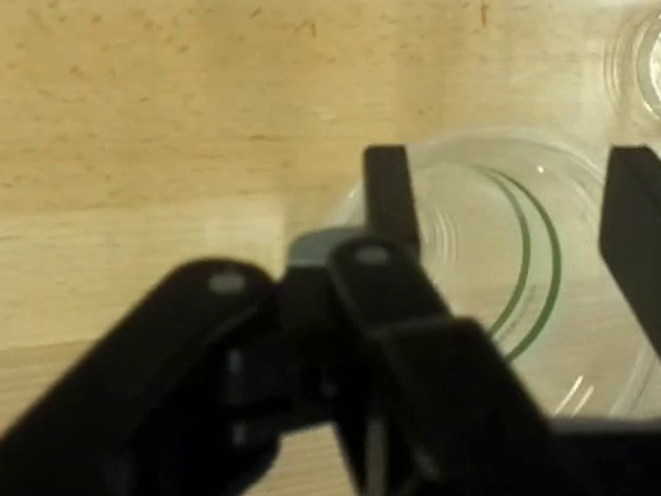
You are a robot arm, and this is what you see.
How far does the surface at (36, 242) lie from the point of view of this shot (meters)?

0.300 m

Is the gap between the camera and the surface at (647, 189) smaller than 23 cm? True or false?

true

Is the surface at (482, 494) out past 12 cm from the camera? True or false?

false

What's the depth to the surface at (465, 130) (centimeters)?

34.0 cm

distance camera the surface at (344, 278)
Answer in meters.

0.121 m

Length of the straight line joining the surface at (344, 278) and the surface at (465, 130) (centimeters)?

23.0 cm

